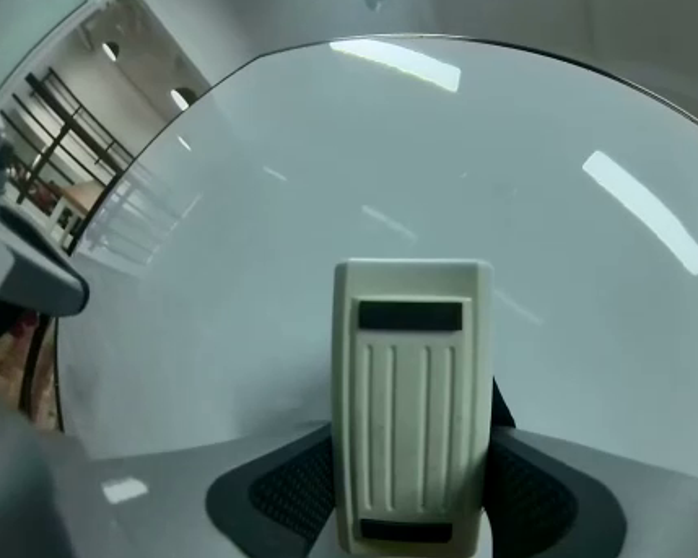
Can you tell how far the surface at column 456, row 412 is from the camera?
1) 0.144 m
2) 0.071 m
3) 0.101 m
2)

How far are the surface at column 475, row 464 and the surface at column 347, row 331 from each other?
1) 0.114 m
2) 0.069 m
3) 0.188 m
2)

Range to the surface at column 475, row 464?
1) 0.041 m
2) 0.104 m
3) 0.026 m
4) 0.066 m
4)

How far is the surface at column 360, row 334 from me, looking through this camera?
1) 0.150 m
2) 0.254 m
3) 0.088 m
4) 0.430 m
3)

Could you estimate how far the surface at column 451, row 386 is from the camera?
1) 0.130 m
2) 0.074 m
2)

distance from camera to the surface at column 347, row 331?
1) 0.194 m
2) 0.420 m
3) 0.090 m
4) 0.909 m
3)

